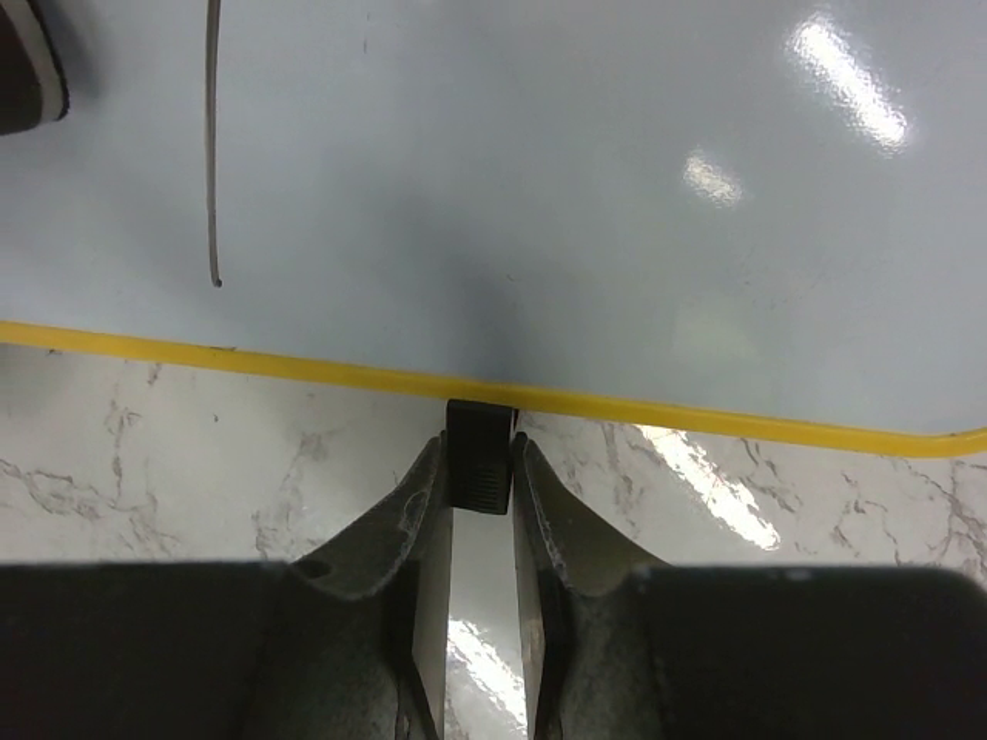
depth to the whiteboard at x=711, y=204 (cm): 10
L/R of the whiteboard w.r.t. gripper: right
